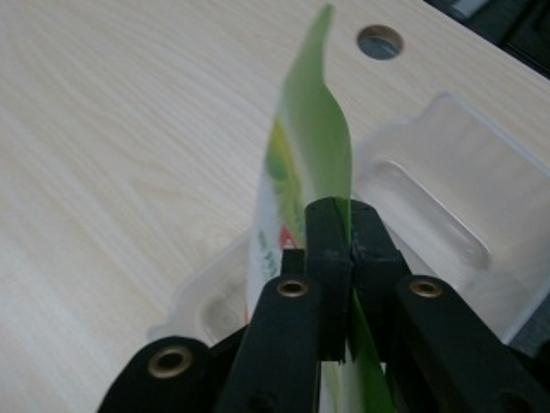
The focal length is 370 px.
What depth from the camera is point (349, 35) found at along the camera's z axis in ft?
1.253

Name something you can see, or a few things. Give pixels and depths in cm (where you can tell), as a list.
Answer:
- container (488, 214): 27.9 cm
- pouch (310, 155)

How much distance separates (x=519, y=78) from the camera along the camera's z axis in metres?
0.358

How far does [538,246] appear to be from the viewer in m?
0.242

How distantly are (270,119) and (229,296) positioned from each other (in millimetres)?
162

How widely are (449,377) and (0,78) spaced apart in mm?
450

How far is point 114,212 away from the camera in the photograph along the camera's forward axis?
1.024 ft

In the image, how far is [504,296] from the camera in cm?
23.5

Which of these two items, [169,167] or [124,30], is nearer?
[169,167]

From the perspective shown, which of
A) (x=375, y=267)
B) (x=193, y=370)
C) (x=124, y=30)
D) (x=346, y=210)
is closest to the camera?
(x=193, y=370)

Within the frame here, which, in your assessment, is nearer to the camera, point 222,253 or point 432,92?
point 222,253

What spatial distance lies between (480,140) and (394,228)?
0.094 m

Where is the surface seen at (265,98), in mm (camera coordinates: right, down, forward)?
(-8, -101, 352)

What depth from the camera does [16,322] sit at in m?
0.281

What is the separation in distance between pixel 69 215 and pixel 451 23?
16.41 inches

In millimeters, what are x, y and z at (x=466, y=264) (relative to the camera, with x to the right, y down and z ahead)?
(153, 46, 286)

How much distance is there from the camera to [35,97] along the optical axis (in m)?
0.359

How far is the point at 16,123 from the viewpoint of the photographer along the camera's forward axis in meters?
0.349
